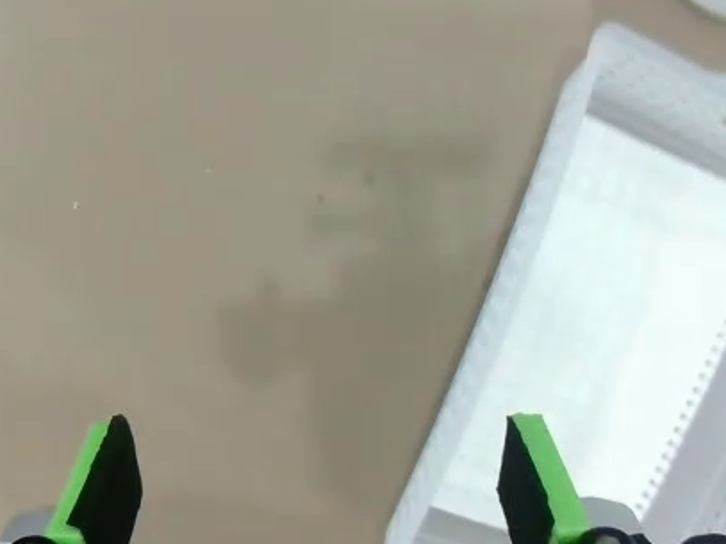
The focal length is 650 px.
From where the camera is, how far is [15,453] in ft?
1.138

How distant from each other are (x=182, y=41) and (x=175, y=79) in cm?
2.1

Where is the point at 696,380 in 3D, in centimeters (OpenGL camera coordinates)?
(19.4, -6.4, -34.1)

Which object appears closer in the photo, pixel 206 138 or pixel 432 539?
pixel 206 138

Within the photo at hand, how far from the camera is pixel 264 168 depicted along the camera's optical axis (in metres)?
0.329

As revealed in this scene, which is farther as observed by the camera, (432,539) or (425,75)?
(432,539)

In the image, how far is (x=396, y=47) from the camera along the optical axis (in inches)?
12.71

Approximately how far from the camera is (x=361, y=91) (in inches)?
12.81

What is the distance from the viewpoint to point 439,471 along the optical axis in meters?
0.288

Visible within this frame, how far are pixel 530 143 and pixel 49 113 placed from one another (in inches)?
10.37

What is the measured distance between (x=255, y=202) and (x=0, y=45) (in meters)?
0.182

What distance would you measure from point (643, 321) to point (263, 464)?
0.224 meters

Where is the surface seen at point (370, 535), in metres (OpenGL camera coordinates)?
(0.005, -0.151, -0.351)

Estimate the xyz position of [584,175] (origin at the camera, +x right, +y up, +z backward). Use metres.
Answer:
(0.117, 0.050, -0.326)

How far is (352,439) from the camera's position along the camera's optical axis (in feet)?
1.131

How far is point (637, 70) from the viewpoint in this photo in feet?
0.889

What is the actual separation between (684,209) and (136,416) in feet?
1.071

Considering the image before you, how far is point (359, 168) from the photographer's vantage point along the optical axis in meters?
0.330

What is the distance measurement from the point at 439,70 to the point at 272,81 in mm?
87

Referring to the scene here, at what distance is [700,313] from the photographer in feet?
1.104
